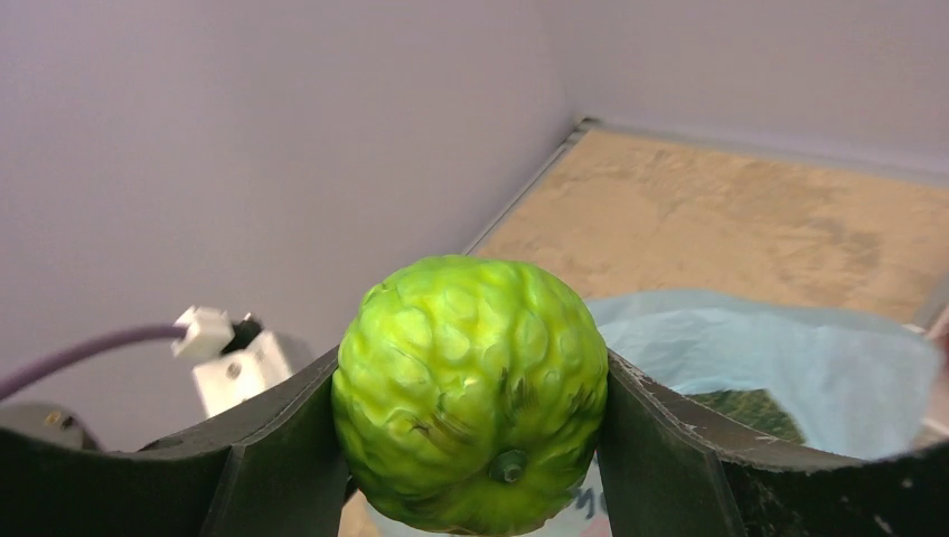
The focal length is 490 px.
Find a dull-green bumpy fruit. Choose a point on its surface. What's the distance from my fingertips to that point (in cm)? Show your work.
Where the fingertips would meet: pixel (477, 361), depth ≈ 14.8 cm
Dull-green bumpy fruit: pixel (469, 377), depth ≈ 9.5 cm
Ahead = object depth - fingertip depth = 9.5 - 14.8 = -5.3 cm
Right of the fingertips ≈ -0.1 cm
Down from the fingertips ≈ -0.6 cm
Total distance = √(ahead² + right² + down²) = √((-5.3)² + (-0.1)² + (-0.6)²) = 5.3 cm
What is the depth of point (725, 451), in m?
0.068
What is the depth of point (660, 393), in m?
0.101
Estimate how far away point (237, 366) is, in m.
0.210
